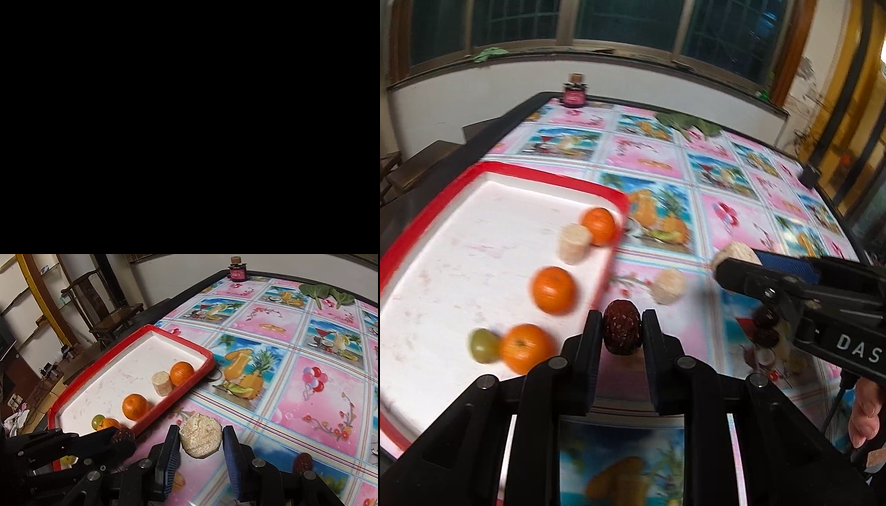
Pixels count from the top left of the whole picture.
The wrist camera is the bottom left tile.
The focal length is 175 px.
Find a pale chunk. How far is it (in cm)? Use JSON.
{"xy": [200, 439], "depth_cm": 10.9}
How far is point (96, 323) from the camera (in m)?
1.422
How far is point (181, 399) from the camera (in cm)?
24.4
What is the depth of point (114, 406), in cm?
26.0
